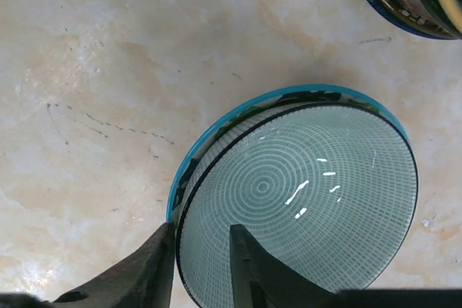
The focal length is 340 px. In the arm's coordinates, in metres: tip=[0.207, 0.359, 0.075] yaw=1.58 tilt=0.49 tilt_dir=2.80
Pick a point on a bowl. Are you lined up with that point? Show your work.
Bowl: pixel (307, 211)
Where the gripper would land: (199, 215)
Error right in the picture ≈ 0.059 m
Error up in the picture ≈ -0.009 m
Picture right, in the arm's axes = (cos(yaw), sin(yaw)) = (cos(1.58), sin(1.58)) = (-0.009, 1.000)
Picture up, in the arm's axes = (-sin(yaw), cos(yaw)) = (-1.000, -0.009)
Move = error right · picture right + error up · picture up = 0.059 · (-0.009, 1.000) + (-0.009) · (-1.000, -0.009) = (0.008, 0.059) m
Target = tip + move = (0.207, 0.359) + (0.008, 0.059) = (0.215, 0.418) m
Distance to move = √(0.008² + 0.059²) = 0.060 m
Lined up (within 0.02 m)? 0.060 ≥ 0.02, so no
